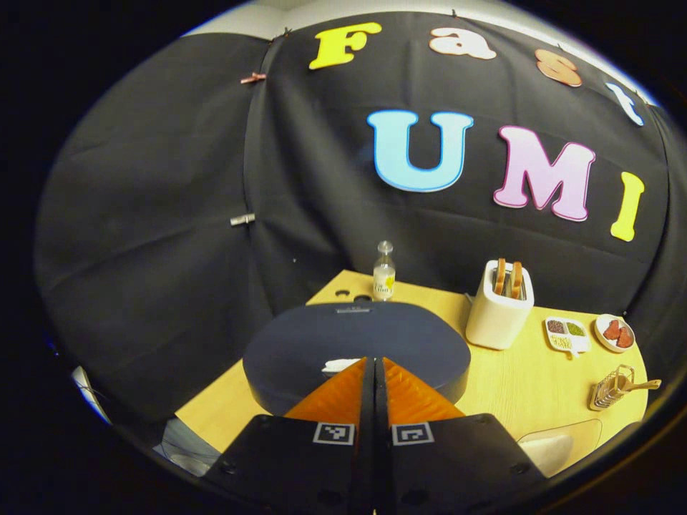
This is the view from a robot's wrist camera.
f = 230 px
The camera sees the spot at (525, 347) at a depth of 0.405 m.
The camera sees the spot at (284, 189) at a depth of 0.876 m.
As for the spot at (265, 378) and the spot at (355, 248), the farther away is the spot at (355, 248).
